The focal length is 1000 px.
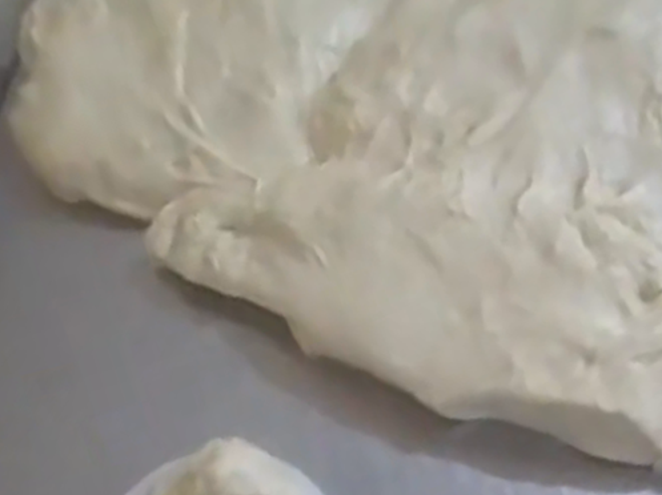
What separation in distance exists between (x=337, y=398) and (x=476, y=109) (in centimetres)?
23.0

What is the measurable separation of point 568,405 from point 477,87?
0.250m

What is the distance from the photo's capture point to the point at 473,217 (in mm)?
663

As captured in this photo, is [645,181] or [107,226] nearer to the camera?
[645,181]

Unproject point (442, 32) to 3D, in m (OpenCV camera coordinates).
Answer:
(0.085, -0.160, 0.760)

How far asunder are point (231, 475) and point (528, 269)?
0.233 metres

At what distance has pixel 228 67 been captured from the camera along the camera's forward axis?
0.772m

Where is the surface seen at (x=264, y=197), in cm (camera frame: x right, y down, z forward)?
(-4.5, -3.4, 70.4)

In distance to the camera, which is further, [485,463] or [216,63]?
[216,63]

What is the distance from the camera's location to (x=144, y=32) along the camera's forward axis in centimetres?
79.7

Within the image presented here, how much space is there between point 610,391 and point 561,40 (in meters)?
0.281

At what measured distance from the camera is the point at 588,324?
61.9 centimetres

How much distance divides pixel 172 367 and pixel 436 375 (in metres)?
0.185

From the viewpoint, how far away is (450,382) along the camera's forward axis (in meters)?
0.636

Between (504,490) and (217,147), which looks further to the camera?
(217,147)

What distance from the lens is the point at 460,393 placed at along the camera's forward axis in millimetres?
634

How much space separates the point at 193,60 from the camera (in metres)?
0.779

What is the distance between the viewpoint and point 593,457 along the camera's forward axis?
2.141 ft

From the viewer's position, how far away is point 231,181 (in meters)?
0.723

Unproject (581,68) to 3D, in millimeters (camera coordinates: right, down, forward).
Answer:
(184, -131, 730)

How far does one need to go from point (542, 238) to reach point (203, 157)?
0.851 feet
